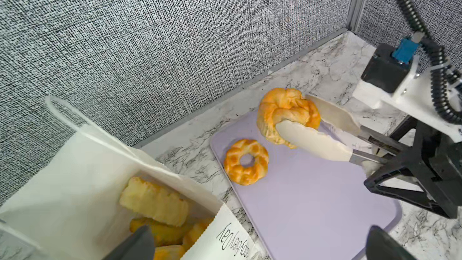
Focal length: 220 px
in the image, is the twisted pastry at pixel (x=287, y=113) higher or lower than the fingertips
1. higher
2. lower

1. higher

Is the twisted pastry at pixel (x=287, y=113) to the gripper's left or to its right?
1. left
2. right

2. right

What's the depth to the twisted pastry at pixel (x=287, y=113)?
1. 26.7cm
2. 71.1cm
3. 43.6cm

1. 26.7cm

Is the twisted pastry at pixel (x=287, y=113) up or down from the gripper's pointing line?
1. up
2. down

2. down

